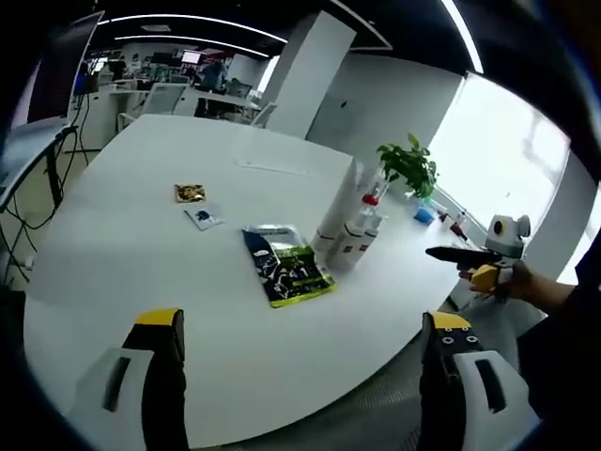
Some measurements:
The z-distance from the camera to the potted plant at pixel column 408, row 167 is 92.5 cm.
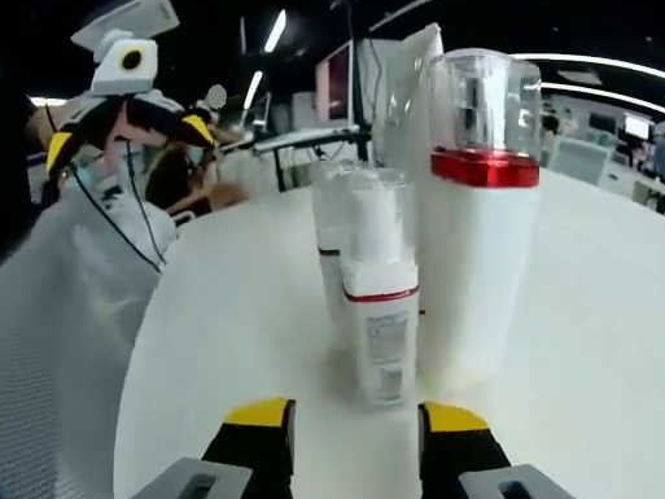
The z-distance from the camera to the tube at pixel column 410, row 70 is 10.8 cm.
